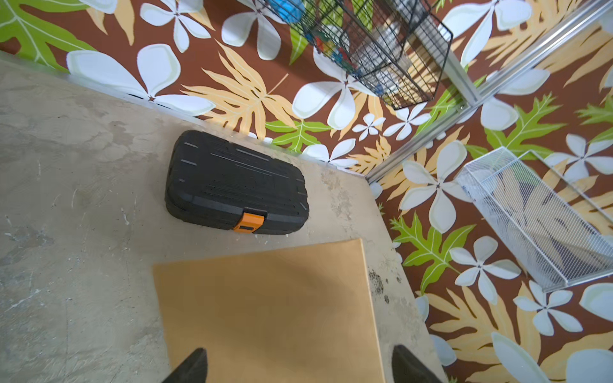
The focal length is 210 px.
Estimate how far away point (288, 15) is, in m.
0.24
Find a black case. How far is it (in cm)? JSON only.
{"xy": [232, 182], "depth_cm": 33.8}
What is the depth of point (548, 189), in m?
0.48
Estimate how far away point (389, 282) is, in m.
0.56
